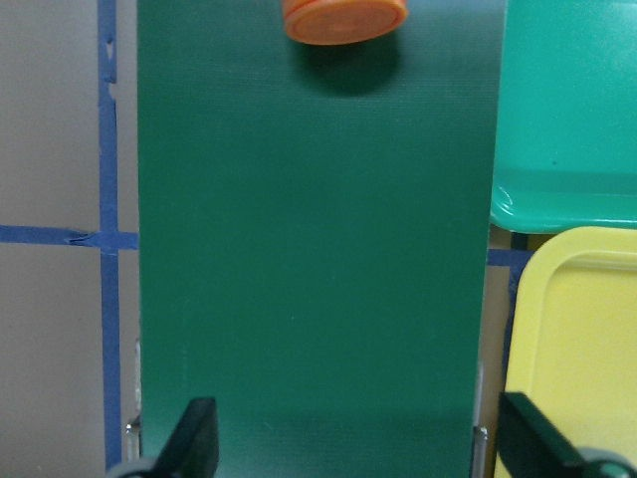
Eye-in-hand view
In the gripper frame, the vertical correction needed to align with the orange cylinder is five inches up.
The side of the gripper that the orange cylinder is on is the left.
